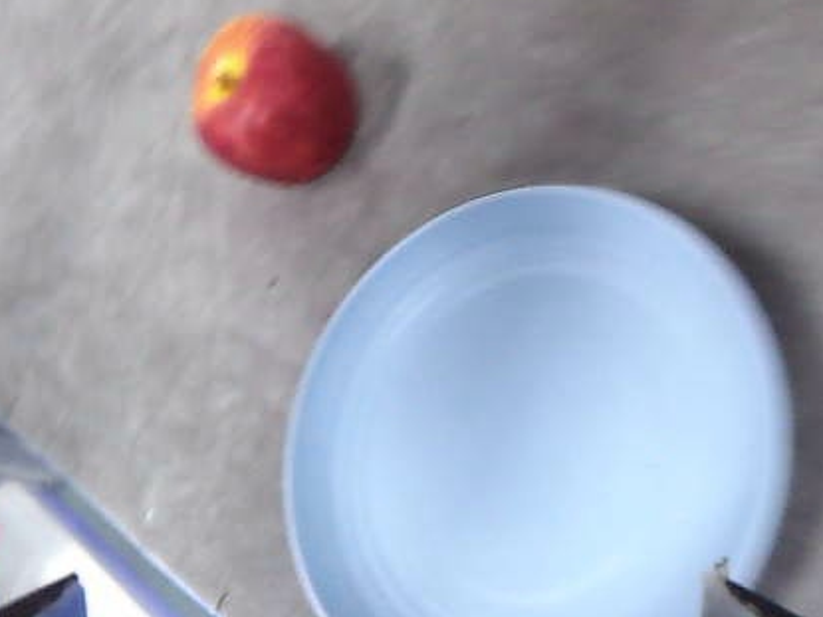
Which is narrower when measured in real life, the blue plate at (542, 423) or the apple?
apple
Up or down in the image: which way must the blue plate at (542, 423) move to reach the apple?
up
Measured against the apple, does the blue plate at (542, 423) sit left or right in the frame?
right
